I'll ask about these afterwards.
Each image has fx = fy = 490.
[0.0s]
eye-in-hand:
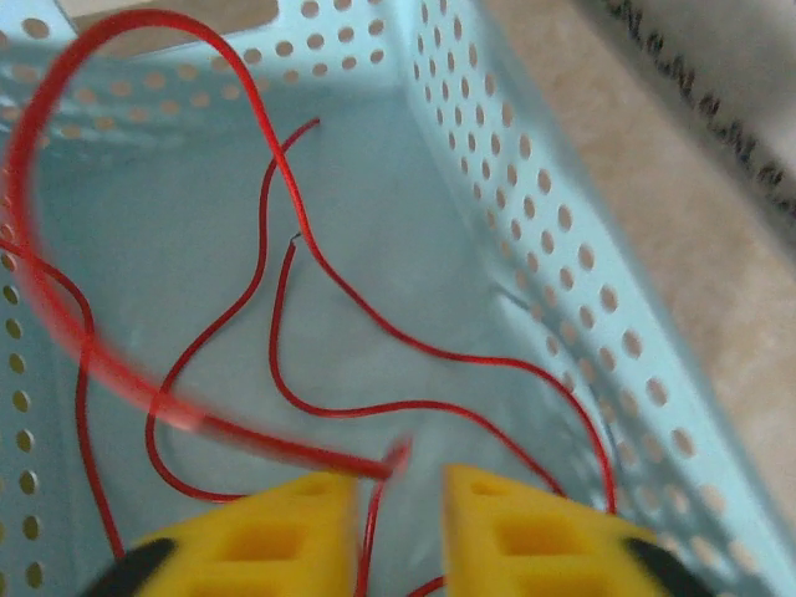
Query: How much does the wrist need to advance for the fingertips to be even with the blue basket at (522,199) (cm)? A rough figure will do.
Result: The gripper's remaining advance to be level with the blue basket at (522,199) is 11 cm.
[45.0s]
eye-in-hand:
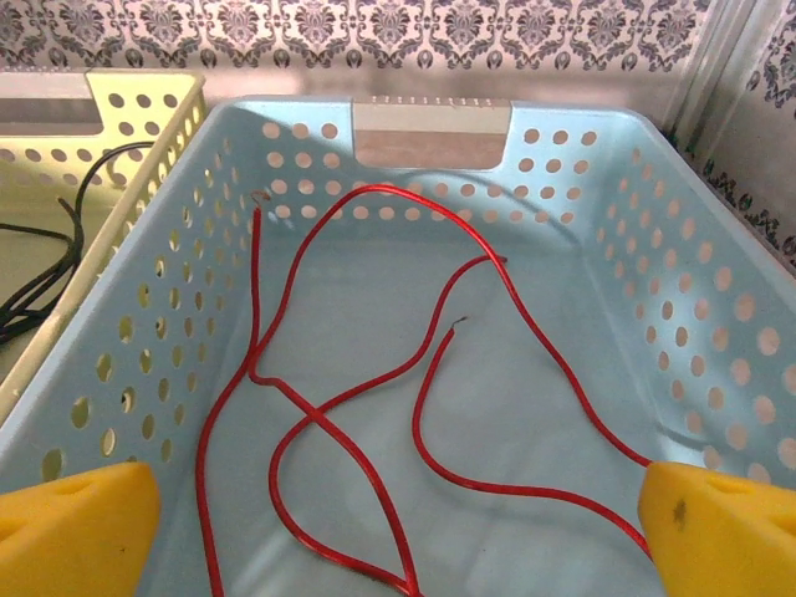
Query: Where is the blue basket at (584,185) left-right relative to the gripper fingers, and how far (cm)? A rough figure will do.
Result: To be in line with the blue basket at (584,185), the fingertips should slide 10 cm right.
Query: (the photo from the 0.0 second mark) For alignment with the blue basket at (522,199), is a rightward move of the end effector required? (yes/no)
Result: Yes
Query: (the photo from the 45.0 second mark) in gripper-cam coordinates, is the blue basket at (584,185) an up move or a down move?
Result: Aiming the end effector at the blue basket at (584,185) requires, in the camera image, a move up.
